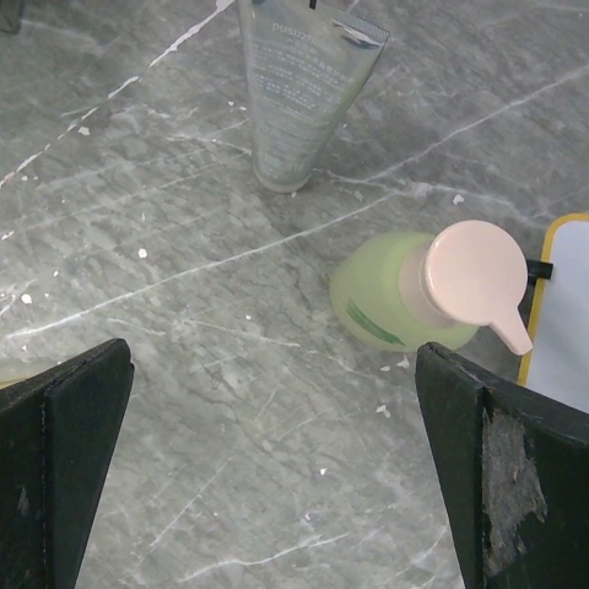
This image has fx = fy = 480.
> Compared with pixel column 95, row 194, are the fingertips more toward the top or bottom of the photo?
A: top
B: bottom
B: bottom
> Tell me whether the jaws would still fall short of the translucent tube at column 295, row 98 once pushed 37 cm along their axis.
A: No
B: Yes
A: No
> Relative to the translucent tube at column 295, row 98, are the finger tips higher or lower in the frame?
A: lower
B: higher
A: lower
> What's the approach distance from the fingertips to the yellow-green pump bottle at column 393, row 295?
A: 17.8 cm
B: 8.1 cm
B: 8.1 cm
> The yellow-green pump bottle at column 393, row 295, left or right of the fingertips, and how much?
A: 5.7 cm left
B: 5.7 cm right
B: 5.7 cm right
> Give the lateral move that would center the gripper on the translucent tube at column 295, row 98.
0.5 cm right.
